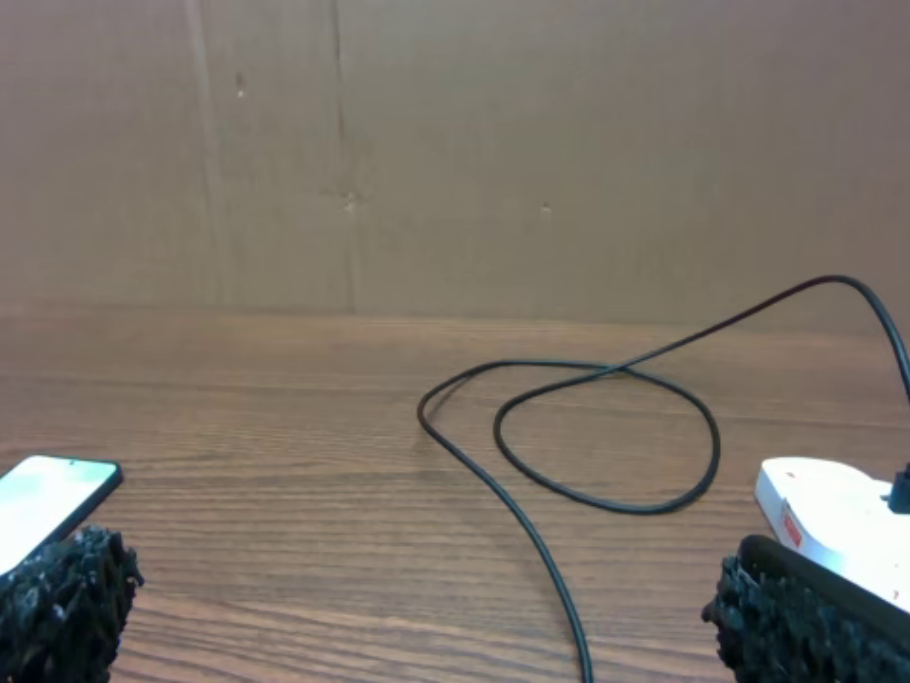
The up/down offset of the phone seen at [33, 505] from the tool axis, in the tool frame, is 176mm down.
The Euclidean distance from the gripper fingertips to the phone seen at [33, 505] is 376mm.
